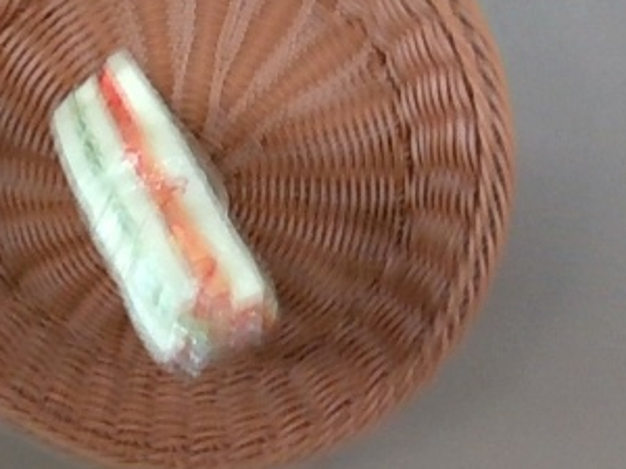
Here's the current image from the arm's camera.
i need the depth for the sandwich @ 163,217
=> About 321 mm
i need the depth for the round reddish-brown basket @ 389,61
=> About 377 mm
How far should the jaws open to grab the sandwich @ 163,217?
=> About 55 mm
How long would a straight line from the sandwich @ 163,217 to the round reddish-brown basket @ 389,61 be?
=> About 140 mm
